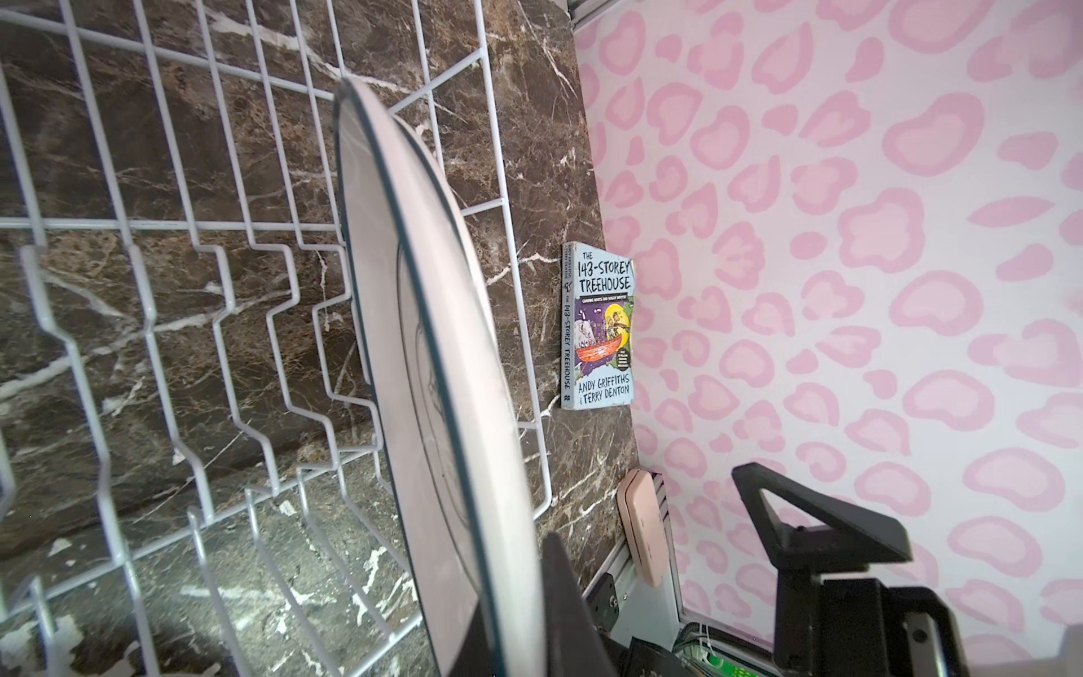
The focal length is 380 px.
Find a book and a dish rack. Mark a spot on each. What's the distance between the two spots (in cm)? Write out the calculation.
Book: pixel (599, 276), depth ≈ 50.9 cm
Dish rack: pixel (329, 478), depth ≈ 27.0 cm
Difference across the image ≈ 29.2 cm
Depth difference = 50.9 - 27.0 = 23.9 cm
Straight-line distance = sqrt(difference across the image^2 + depth difference^2) = sqrt(29.2^2 + 23.9^2) = 37.7 cm
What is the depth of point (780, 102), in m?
0.47
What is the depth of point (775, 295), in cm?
52.5
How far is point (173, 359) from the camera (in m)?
0.21
